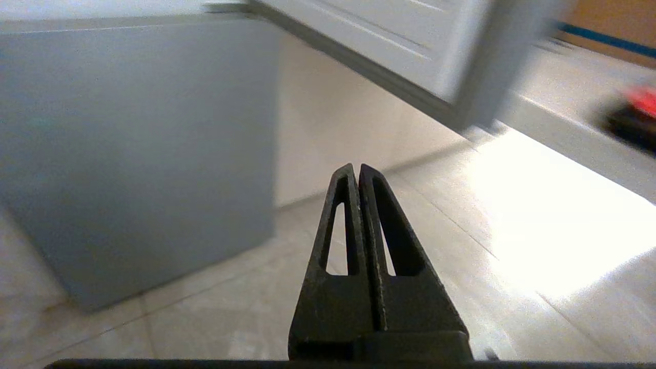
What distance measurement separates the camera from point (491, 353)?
1.002m

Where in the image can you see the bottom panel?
(133, 143)

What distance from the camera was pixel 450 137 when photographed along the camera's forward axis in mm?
1727
